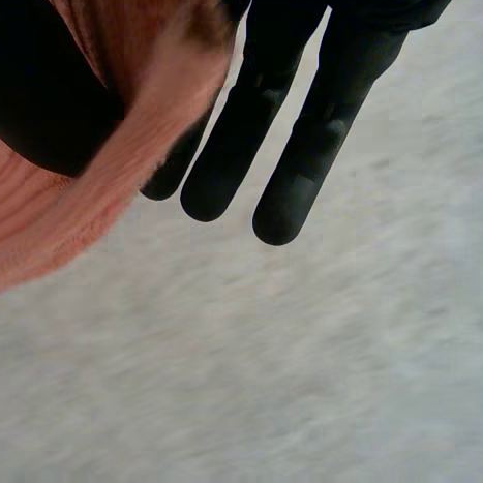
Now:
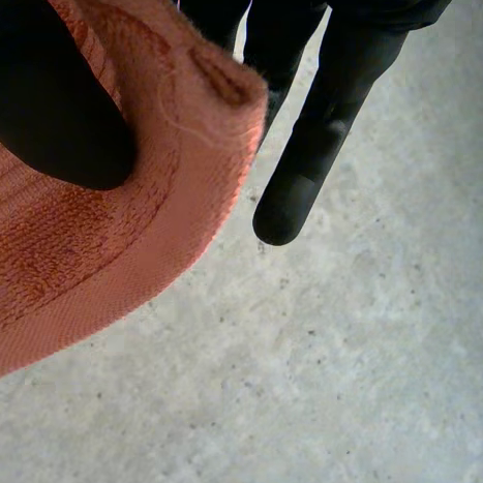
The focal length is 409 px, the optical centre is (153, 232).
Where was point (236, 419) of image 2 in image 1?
[351, 391]
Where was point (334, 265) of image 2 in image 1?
[468, 240]
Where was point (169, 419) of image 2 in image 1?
[282, 383]
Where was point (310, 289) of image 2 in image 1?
[439, 264]
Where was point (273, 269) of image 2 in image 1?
[398, 240]
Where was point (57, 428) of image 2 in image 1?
[175, 378]
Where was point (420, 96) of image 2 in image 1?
out of view
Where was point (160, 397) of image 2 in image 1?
[275, 360]
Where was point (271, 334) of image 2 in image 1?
[393, 308]
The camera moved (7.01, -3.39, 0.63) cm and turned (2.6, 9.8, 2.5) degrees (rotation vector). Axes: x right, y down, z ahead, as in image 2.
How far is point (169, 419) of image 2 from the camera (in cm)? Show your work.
Match in image 1: (282, 383)
Lens distortion: small
With the camera's turn undone = (282, 383) rotated by (-2.6, -9.8, -2.5) degrees = (217, 394)
Disparity in x = 217 - 169 = 48 px
Pixels from centre = 217 - 153 = 64 px
Depth = (focal length * move right - pixels from centre * move ahead) / disparity = (409 * 7.01 - 64 * 0.63) / 48 = (2867.09 - 40.32) / 48 = 2826.77 / 48 = 58.9 cm
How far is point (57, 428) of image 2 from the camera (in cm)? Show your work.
Match in image 1: (175, 378)
Lens distortion: small
With the camera's turn undone = (175, 378) rotated by (-2.6, -9.8, -2.5) degrees = (112, 400)
Disparity in x = 112 - 57 = 55 px
Pixels from centre = 112 - 153 = -41 px
Depth = (focal length * move right - pixels from centre * move ahead) / disparity = (409 * 7.01 - (-41) * 0.63) / 55 = (2867.09 - (-25.83)) / 55 = 2892.92 / 55 = 52.6 cm
